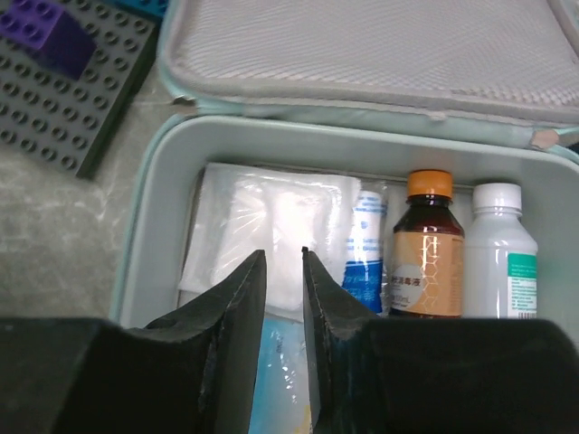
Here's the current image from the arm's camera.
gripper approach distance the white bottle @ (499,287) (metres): 0.021
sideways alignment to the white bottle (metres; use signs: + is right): 0.126
